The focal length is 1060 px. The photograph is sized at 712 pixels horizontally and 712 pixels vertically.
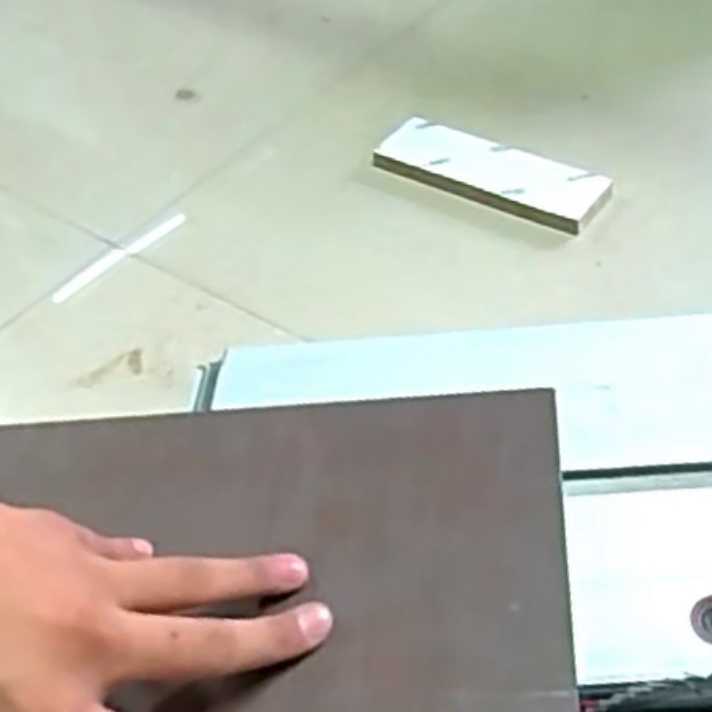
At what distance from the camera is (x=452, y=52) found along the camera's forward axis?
128.7 centimetres

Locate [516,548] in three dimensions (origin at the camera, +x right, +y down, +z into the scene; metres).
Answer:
(0.066, 0.078, 0.431)

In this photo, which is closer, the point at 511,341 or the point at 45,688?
the point at 45,688

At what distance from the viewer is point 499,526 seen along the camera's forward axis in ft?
1.442

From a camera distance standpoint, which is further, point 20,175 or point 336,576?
point 20,175

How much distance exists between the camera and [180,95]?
52.10 inches

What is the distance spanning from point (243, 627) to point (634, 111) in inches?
35.38

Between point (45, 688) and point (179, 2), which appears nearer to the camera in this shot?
point (45, 688)

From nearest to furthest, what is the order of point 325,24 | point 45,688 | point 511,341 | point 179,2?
point 45,688
point 511,341
point 325,24
point 179,2

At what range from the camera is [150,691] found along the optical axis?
0.405 metres

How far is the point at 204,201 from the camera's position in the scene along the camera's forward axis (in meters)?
1.158

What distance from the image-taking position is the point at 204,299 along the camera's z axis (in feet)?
3.445

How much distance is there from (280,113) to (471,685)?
937mm

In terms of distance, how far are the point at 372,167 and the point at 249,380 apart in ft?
2.082

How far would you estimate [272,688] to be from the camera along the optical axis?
40.5 cm

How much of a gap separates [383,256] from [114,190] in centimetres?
34.8

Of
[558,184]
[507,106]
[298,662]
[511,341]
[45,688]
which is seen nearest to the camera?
[45,688]

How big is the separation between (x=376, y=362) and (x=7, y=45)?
1.167 m

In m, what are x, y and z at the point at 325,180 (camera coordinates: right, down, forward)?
(-0.031, -0.192, 1.152)

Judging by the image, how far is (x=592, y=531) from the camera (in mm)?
446

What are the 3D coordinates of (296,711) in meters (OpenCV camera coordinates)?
(-0.020, 0.127, 0.399)

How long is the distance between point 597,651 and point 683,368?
149mm

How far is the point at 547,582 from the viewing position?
41.8 centimetres
